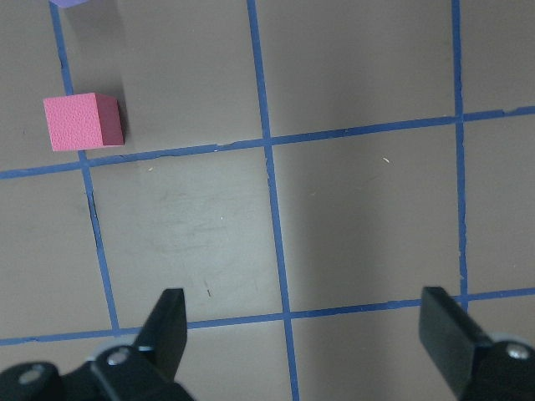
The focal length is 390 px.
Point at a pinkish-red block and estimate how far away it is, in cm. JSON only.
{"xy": [83, 122], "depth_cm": 44.2}
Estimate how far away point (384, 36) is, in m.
0.471
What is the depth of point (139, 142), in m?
0.503
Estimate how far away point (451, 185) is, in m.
0.502
